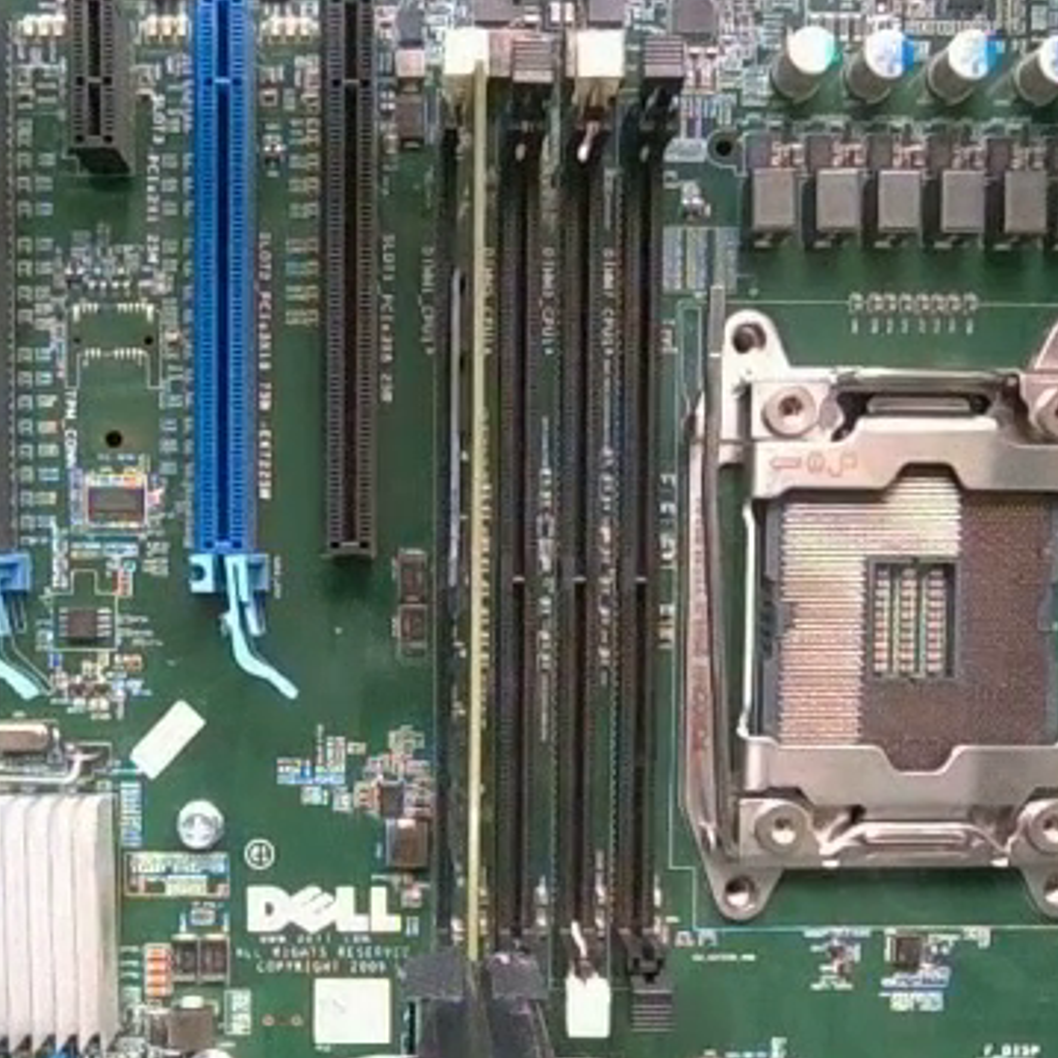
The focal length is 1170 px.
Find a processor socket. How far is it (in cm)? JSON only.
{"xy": [909, 635], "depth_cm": 19.6}
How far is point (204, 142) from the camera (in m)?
0.18
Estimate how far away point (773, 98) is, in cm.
19.4
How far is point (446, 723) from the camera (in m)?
0.20
